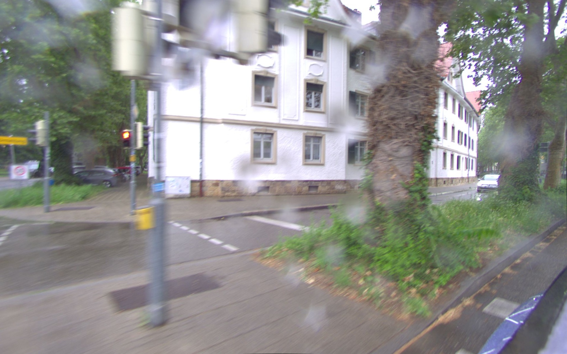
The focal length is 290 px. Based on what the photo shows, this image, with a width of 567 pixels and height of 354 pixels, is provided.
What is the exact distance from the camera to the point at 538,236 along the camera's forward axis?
20.4 feet

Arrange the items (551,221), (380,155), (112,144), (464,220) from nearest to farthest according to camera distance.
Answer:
(380,155) < (464,220) < (551,221) < (112,144)

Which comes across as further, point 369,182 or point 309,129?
point 309,129

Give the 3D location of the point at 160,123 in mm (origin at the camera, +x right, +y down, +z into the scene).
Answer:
(-5714, -2300, 14050)

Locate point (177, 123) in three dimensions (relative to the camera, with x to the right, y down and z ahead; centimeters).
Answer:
(-503, -238, 1434)

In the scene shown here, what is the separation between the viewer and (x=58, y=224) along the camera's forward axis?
343 inches

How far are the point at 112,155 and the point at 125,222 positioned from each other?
40644mm

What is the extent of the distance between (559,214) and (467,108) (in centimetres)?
3360

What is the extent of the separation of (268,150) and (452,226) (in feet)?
36.5

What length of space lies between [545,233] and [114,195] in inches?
674

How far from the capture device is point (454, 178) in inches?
1256

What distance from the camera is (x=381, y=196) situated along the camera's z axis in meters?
4.79

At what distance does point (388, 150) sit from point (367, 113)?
2.41 ft

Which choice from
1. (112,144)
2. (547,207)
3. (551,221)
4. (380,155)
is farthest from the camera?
(112,144)

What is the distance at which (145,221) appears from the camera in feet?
30.0

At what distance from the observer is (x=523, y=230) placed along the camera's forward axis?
21.8ft

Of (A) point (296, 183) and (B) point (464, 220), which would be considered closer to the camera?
(B) point (464, 220)

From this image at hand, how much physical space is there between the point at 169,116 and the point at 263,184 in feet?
18.9

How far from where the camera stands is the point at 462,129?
35847mm

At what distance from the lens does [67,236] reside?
19739 millimetres

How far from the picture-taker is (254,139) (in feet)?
51.9

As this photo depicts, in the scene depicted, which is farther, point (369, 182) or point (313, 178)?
point (313, 178)

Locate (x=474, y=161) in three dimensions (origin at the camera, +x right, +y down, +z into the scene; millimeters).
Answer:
(30080, -1848, 45206)
